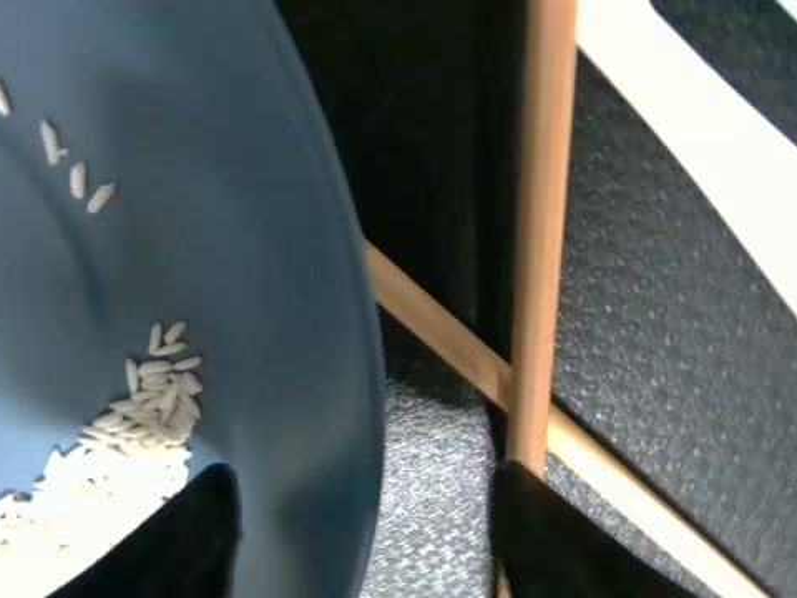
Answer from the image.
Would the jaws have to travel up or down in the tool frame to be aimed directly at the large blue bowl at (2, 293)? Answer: up
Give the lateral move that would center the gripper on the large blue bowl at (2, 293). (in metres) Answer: left: 0.063
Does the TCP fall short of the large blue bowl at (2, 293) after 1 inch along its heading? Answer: No.
